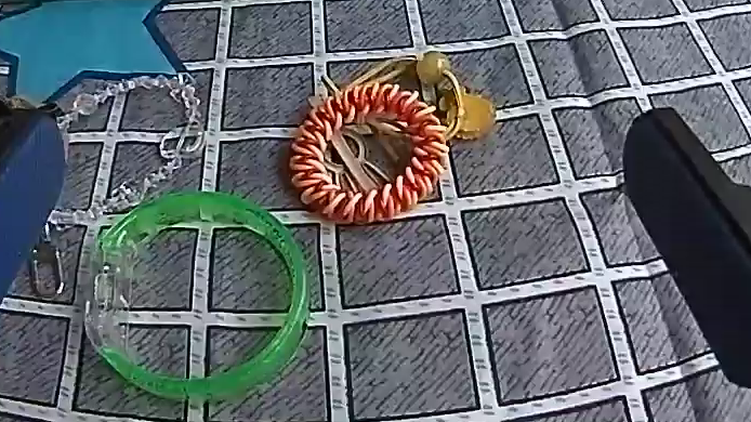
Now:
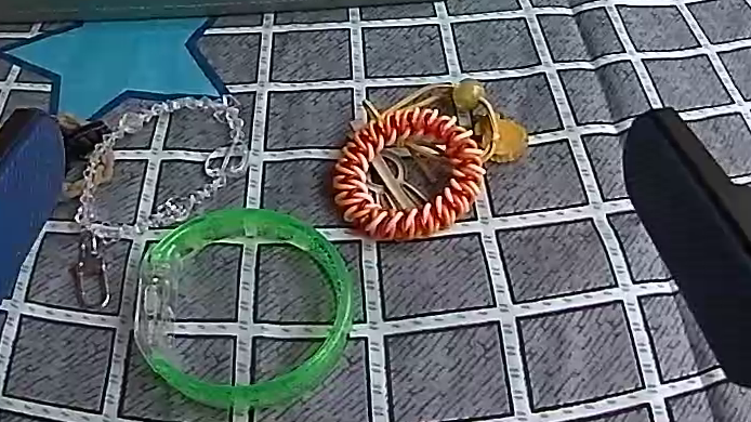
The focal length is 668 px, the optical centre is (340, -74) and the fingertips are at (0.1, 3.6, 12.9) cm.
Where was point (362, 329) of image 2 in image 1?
[320, 318]
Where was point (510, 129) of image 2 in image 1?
[476, 104]
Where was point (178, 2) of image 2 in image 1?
out of view
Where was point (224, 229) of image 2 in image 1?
[179, 214]
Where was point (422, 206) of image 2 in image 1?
[382, 186]
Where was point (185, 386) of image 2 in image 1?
[139, 379]
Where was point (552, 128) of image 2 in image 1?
[521, 102]
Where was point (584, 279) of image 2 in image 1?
[555, 263]
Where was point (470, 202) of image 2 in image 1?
[432, 182]
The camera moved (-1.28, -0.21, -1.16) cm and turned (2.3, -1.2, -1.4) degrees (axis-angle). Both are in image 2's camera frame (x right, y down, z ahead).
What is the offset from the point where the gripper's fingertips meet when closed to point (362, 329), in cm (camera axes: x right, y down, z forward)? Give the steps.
Match in image 1: (320, 318)
Lens distortion: too large to triangulate
Estimated depth: about 19.1 cm
Right of the camera: about 0.7 cm
Down from the camera: about 13.3 cm
Offset = (right, down, depth) - fingertips = (0.7, 13.3, 19.1) - (0.1, 3.6, 12.9) = (0.6, 9.7, 6.2) cm
If I closed now, would that point be between the fingertips? no
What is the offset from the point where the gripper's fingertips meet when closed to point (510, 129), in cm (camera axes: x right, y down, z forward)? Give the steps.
Match in image 1: (476, 104)
Lens distortion: too large to triangulate
Estimated depth: about 25.3 cm
Right of the camera: about 6.8 cm
Down from the camera: about 8.1 cm
Offset = (right, down, depth) - fingertips = (6.8, 8.1, 25.3) - (0.1, 3.6, 12.9) = (6.7, 4.5, 12.4) cm
If I closed now, would that point be between the fingertips? no
